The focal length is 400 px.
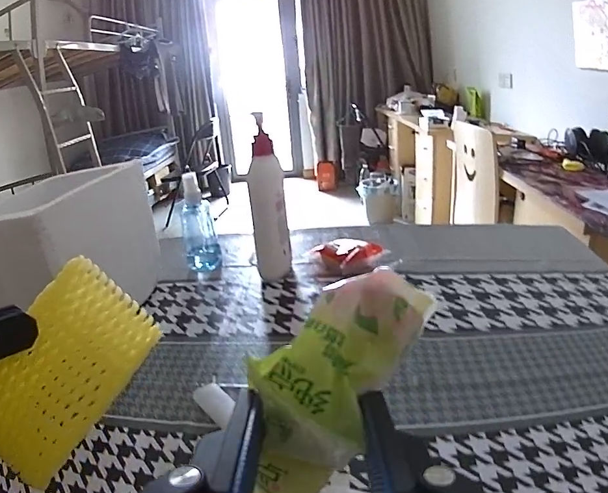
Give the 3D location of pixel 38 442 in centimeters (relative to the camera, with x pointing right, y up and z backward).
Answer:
(-12.9, -8.9, -14.2)

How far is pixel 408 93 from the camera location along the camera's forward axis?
9.837ft

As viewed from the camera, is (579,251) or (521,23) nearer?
(579,251)

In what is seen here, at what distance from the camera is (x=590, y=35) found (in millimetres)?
1071

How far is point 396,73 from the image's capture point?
347.1 cm

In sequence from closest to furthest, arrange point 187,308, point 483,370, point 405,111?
point 483,370 → point 187,308 → point 405,111

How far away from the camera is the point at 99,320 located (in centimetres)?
18.0

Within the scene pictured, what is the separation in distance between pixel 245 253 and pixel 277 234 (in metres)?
0.11

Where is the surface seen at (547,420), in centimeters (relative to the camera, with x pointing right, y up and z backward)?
(18.1, -12.3, -23.3)

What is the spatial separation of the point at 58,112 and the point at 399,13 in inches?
118.27

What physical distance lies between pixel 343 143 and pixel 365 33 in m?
1.17

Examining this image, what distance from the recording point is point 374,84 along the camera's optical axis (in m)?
3.52

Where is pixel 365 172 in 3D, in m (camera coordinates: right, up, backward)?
(0.466, 0.571, -2.990)

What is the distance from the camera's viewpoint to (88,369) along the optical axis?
17.0 centimetres

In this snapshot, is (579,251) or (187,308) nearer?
(187,308)

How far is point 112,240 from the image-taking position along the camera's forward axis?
0.38 m

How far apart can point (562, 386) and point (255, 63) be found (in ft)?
12.98

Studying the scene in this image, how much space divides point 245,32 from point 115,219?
12.461 ft

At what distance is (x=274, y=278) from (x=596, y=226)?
1.928 ft

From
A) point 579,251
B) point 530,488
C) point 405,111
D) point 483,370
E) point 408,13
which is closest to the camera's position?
point 530,488

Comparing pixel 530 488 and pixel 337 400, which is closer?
pixel 337 400

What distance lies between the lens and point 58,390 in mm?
157

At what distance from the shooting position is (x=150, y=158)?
316.0 centimetres
